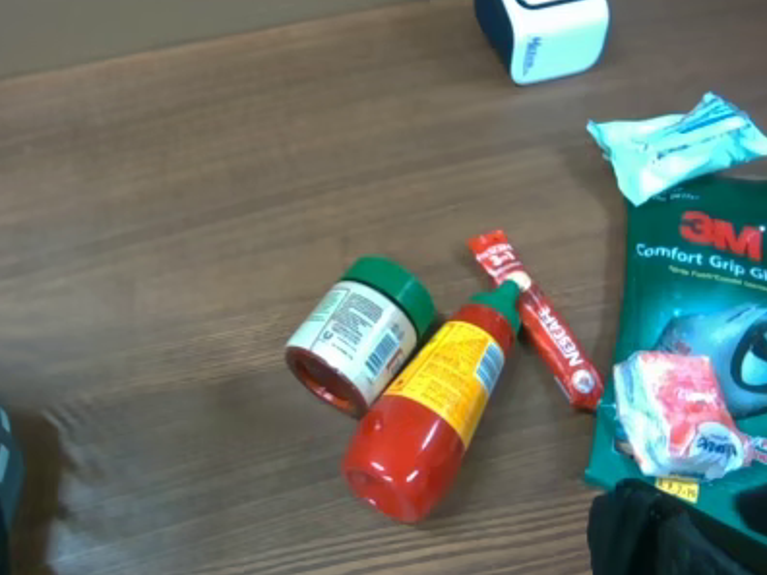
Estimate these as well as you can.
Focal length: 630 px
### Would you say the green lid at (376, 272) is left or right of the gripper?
right

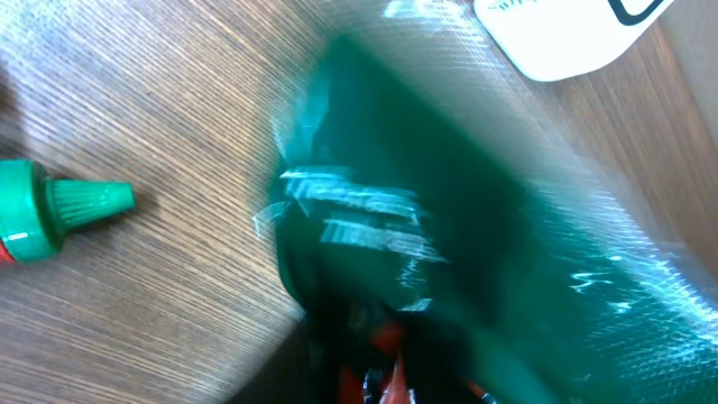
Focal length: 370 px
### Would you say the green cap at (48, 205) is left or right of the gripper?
left

